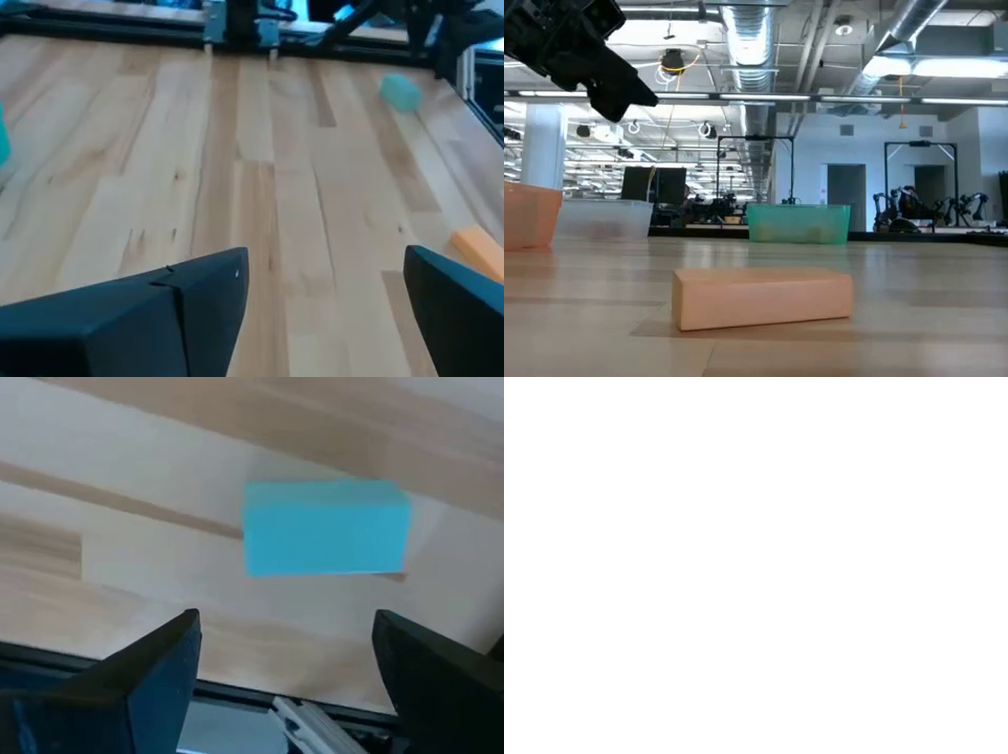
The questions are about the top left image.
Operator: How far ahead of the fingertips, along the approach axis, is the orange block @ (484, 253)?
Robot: Around 199 millimetres.
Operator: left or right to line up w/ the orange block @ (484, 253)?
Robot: Right.
